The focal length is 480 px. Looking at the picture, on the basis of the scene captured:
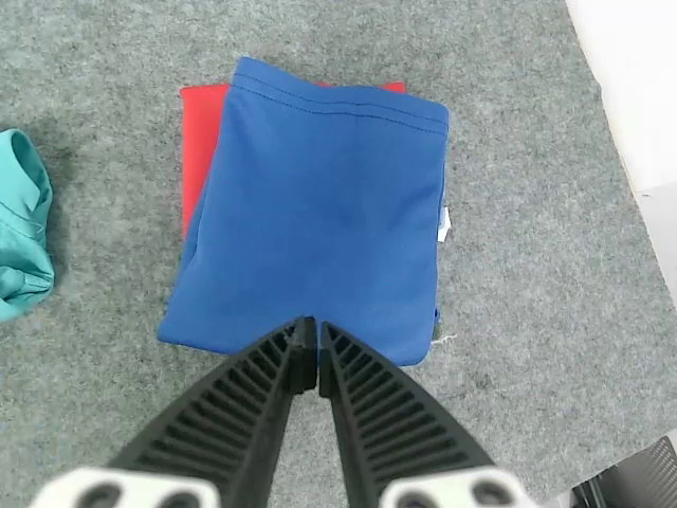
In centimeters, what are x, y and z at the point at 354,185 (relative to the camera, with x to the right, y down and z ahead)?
(0.4, -4.0, 27.7)

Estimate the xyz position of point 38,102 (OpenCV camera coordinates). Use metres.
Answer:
(-0.192, -0.094, 0.296)

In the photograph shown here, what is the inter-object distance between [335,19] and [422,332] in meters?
0.24

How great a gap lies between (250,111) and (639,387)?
377mm

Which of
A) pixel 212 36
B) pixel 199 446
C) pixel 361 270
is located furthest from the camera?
pixel 212 36

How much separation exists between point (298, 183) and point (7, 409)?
211mm

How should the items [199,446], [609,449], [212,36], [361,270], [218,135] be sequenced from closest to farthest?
1. [199,446]
2. [361,270]
3. [218,135]
4. [212,36]
5. [609,449]

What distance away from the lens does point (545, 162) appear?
1.311ft

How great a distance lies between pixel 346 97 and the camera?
28.9cm

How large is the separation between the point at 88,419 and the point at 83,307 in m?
0.07

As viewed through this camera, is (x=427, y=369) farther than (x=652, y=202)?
No

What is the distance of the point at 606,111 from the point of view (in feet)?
1.39

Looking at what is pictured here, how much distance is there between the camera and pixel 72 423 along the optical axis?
281 mm

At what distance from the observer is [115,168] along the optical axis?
30.4 cm

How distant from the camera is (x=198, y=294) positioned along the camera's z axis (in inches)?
10.11

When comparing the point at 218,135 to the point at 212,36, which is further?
the point at 212,36

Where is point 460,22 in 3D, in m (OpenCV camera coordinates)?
(0.091, -0.190, 0.392)

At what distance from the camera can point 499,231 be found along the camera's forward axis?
1.245ft

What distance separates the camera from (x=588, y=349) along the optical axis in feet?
1.28

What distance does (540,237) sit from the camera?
1.278 feet

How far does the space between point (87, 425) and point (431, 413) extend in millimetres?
264

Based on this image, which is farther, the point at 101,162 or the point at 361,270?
the point at 101,162

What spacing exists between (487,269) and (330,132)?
170mm
